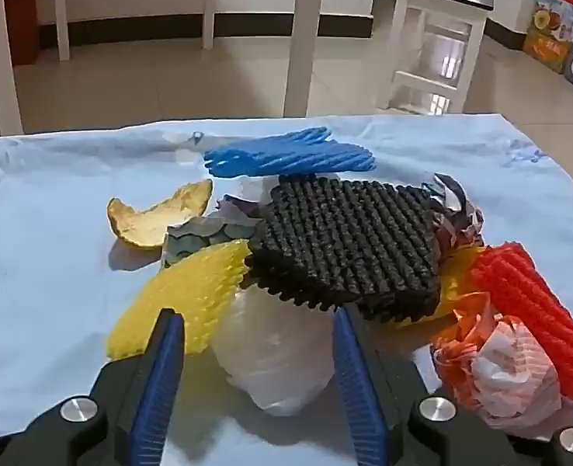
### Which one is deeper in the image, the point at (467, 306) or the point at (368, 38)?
I think the point at (368, 38).

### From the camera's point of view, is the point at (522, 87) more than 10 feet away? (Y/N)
N

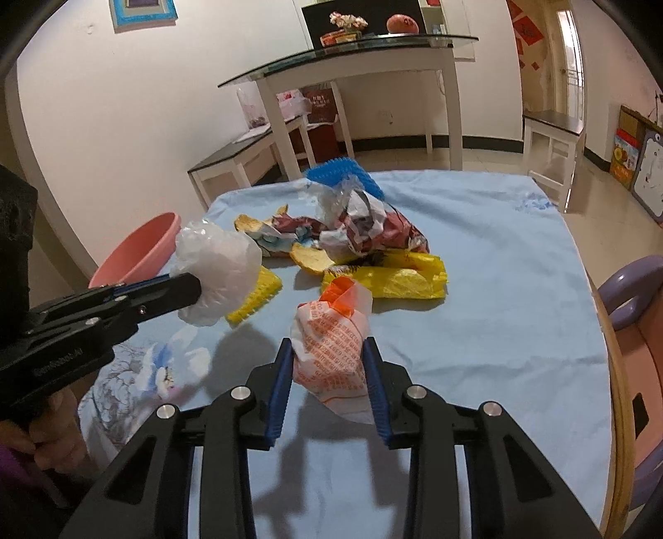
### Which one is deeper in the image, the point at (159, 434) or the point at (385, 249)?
I think the point at (385, 249).

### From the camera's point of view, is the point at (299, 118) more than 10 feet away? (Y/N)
N

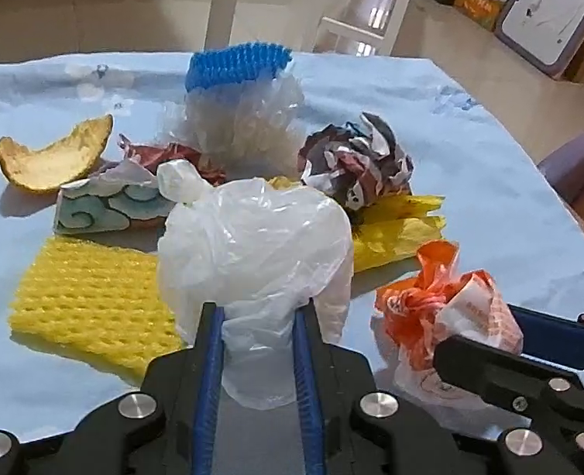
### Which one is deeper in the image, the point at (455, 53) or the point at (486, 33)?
I think the point at (486, 33).

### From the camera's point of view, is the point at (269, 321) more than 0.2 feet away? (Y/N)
Y

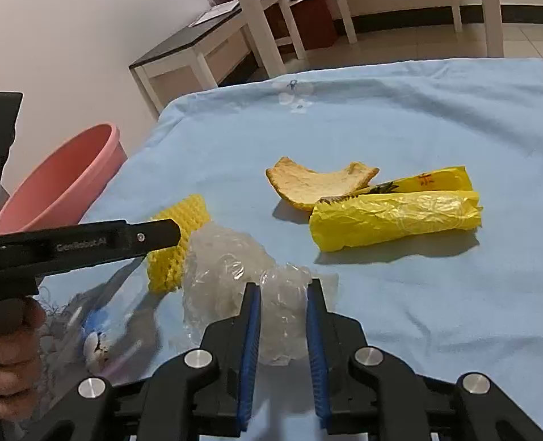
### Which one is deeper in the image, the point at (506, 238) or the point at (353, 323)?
I think the point at (506, 238).

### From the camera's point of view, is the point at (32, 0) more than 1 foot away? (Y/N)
Y

